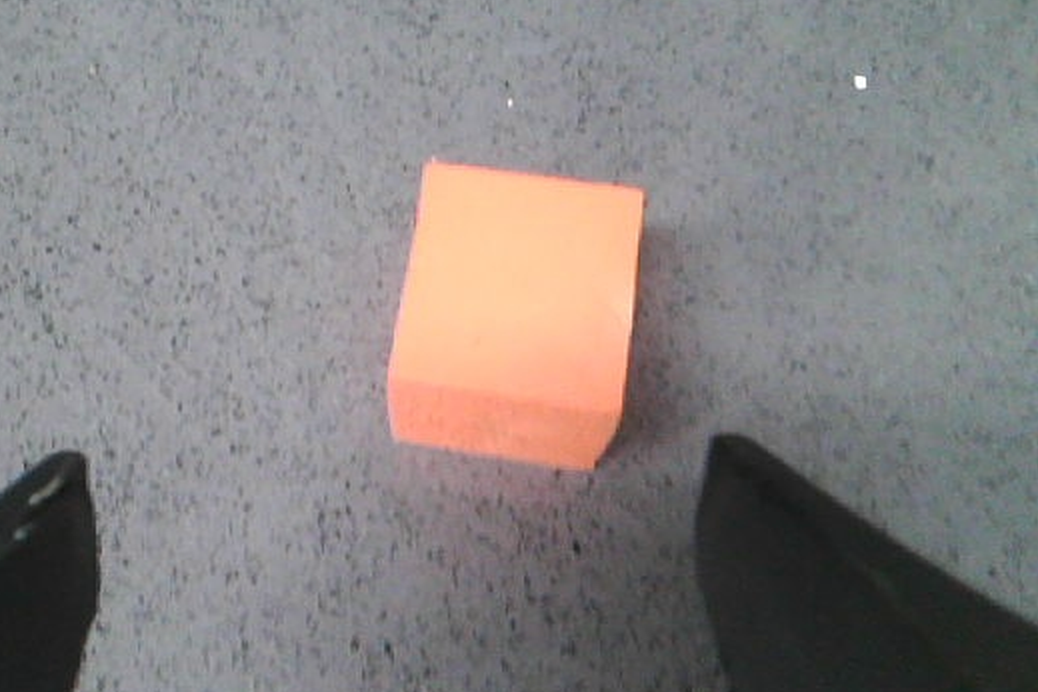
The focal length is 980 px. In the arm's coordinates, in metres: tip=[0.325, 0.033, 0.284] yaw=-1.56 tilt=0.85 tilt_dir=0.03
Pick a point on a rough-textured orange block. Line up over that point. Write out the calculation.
Rough-textured orange block: at (513, 323)
Spot straight below the gripper: (441, 666)
Offset right in the picture ≈ 0.022 m
Offset up in the picture ≈ 0.073 m
Picture right, in the arm's axes = (cos(yaw), sin(yaw)) = (cos(-1.56), sin(-1.56)) = (0.011, -1.000)
Picture up, in the arm's axes = (-sin(yaw), cos(yaw)) = (1.000, 0.011)
Move = offset right × picture right + offset up × picture up = 0.022 × (0.011, -1.000) + 0.073 × (1.000, 0.011) = (0.073, -0.021) m
Goal = tip + move = (0.325, 0.033) + (0.073, -0.021) = (0.398, 0.012) m
Length of the move = √(0.073² + (-0.021)²) = 0.076 m
Lined up before the move (within 0.02 m)? 0.076 ≥ 0.02, so no
